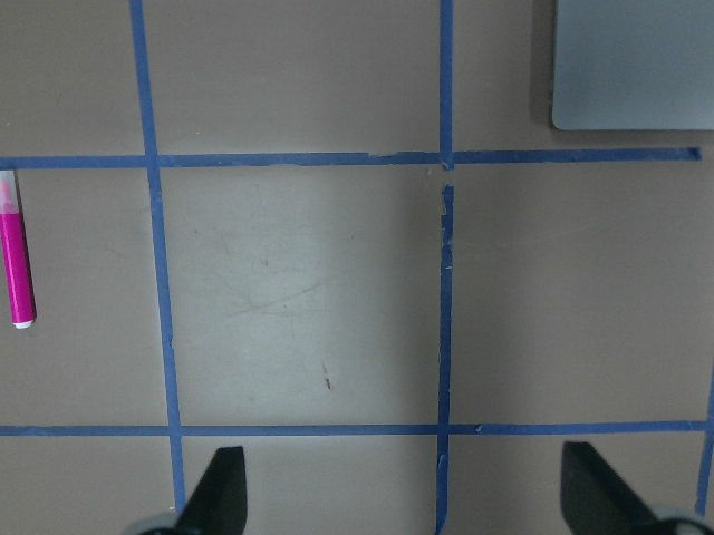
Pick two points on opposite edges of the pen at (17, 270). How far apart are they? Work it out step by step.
Actual size ≈ 13.3 cm
Endpoints: (3, 170), (25, 328)
Size in pixels = √((25 - 3)² + (328 - 170)²) = 160 px
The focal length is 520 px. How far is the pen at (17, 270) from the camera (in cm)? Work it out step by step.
Distance = focal length × actual size / size in pixels = 520 × 13.3 / 160 = 43.2 cm
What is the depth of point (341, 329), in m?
0.450
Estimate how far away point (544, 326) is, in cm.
44.9
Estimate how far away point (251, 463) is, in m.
0.475
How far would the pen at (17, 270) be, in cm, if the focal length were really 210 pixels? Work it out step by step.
Distance = focal length × actual size / size in pixels = 210 × 13.3 / 160 = 17.5 cm
